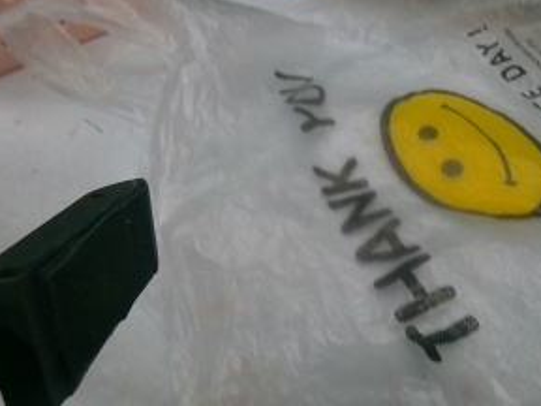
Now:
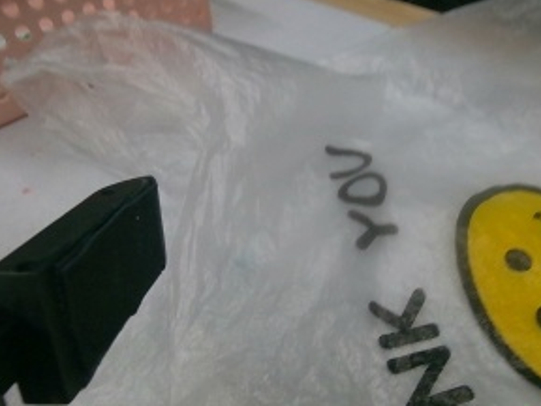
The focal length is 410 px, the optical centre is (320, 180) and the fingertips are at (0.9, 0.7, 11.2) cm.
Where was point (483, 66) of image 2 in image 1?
[403, 12]
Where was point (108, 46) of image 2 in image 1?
out of view
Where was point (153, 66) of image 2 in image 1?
[126, 8]
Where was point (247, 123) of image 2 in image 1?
[208, 43]
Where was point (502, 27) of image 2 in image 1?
out of view
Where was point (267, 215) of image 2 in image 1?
[229, 113]
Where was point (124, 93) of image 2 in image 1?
[103, 30]
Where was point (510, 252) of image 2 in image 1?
[421, 128]
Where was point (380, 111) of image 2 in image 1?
[321, 51]
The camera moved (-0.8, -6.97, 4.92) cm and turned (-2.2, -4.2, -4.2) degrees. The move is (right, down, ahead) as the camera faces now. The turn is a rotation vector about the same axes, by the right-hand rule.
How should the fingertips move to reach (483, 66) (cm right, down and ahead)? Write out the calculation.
Match in image 1: (403, 12)
Lens distortion: small
Corrected for the turn = (403, 12) rotated by (2.2, 4.2, 4.2) degrees = (450, -2)
Disparity in y = -2 - 66 = -68 px
Pixels from centre = -2 - 180 = -182 px
Depth = (focal length * move down - pixels from centre * move ahead) / disparity = (410 * (-6.97) - (-182) * 4.92) / (-68) = (-2857.7 - (-895.44)) / (-68) = -1962.26 / (-68) = 28.9 cm
Right of the camera = (x - centre x) * depth / focal length = (483 - 320) * 28.9 / 410 = 11.5 cm
Down from the camera = (y - centre y) * depth / focal length = (66 - 180) * 28.9 / 410 = -8.0 cm
From the fingertips = (right, down, depth) - fingertips = (11.5, -8.0, 28.9) - (0.9, 0.7, 11.2) = (10.6, -8.7, 17.7) cm
If I closed now, would that point be between the fingertips? no
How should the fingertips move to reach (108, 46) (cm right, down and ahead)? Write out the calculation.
Match in image 1: out of view, so can't triangulate
Estimated depth: about 23.0 cm
Right of the camera = (x - centre x) * depth / focal length = (108 - 320) * 23.0 / 410 = -11.9 cm
Down from the camera = (y - centre y) * depth / focal length = (46 - 180) * 23.0 / 410 = -7.5 cm
From the fingertips = (right, down, depth) - fingertips = (-11.9, -7.5, 23.0) - (0.9, 0.7, 11.2) = (-12.8, -8.2, 11.8) cm
If I closed now, would that point be between the fingertips? no
